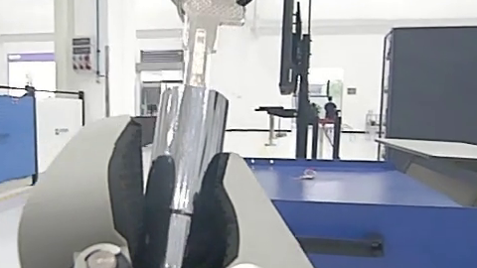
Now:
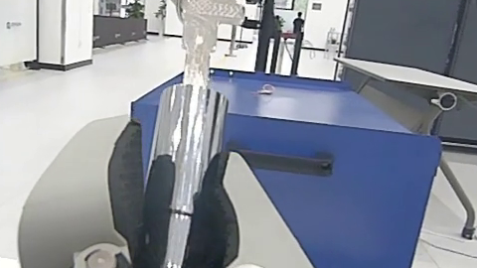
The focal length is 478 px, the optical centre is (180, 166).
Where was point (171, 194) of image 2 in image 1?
moved
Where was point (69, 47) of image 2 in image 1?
hidden
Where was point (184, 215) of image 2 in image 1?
moved
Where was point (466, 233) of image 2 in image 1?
out of view
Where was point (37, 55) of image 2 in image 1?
hidden
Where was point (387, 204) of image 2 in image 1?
out of view
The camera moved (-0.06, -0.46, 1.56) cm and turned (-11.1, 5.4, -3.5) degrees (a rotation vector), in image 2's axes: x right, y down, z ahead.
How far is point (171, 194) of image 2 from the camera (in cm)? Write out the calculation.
In image 1: it moved, so can't triangulate
Depth by eye ≈ 11.7 cm
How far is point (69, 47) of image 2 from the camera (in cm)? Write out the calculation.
In image 1: hidden, so can't triangulate
Depth by eye ≈ 629.0 cm
